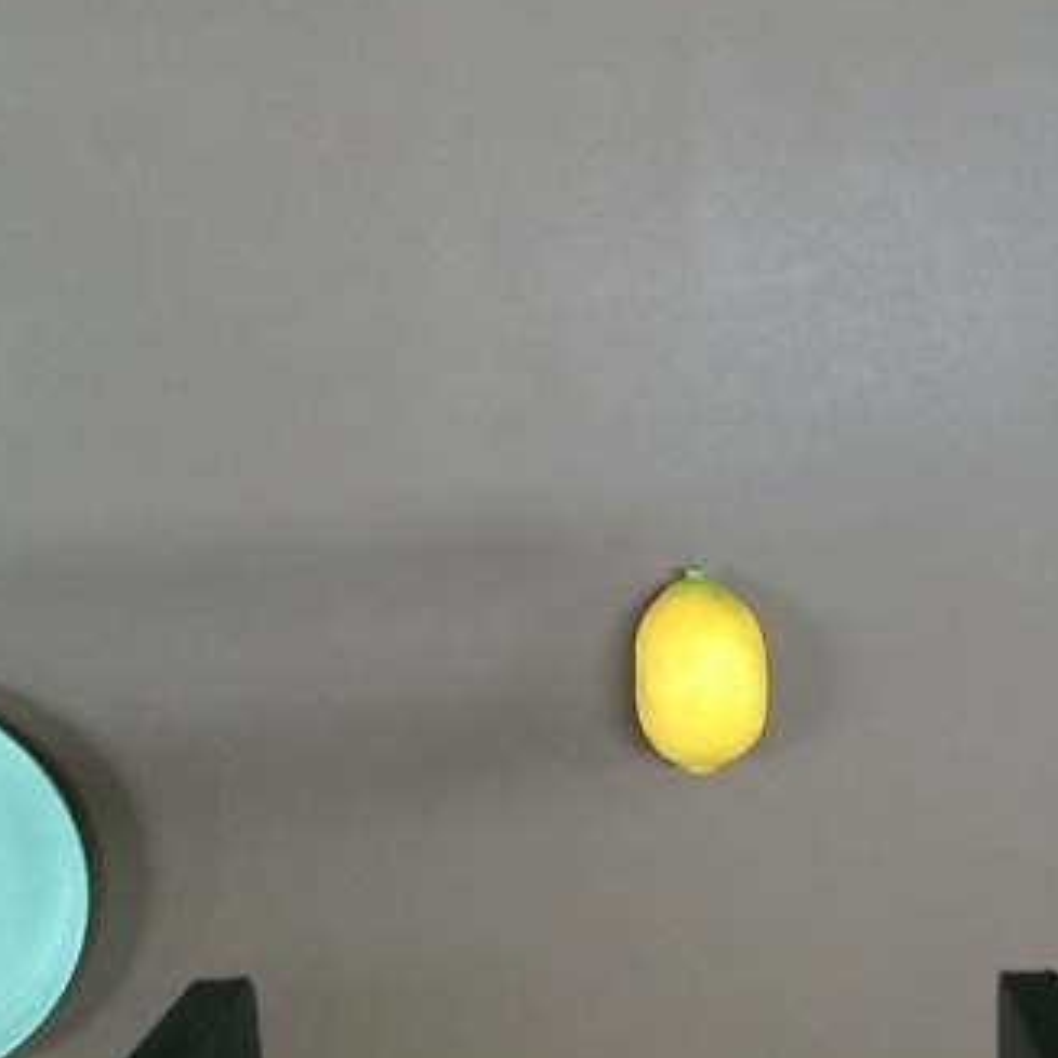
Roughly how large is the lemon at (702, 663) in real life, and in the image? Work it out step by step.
True size ~ 9.0 cm
Edges: (702, 572), (702, 774)
Size in pixels = 774 - 572 = 202 px
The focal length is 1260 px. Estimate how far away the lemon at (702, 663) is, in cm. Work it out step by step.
Distance = focal length * true size / size in pixels = 1260 * 9.0 / 202 = 56.1 cm
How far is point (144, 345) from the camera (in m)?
0.574
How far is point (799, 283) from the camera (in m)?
0.584
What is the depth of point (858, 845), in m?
0.618
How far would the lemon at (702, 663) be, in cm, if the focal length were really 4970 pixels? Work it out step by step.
Distance = focal length * true size / size in pixels = 4970 * 9.0 / 202 = 221.4 cm
